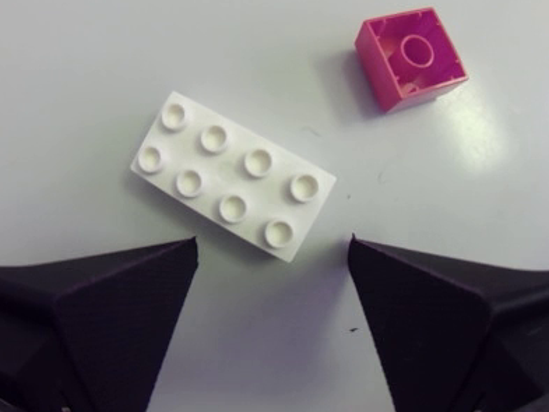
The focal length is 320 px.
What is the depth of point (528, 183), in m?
0.111
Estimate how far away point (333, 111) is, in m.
0.119
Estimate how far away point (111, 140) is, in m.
0.123
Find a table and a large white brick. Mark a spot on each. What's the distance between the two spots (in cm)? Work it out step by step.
Table: pixel (34, 62), depth ≈ 13.1 cm
Large white brick: pixel (233, 176), depth ≈ 10.0 cm
Offset across the image ≈ 13.0 cm
Depth offset = 13.1 - 10.0 = 3.1 cm
Total distance = √(offset across the image² + depth offset²) = √(13.0² + 3.1²) = 13.4 cm
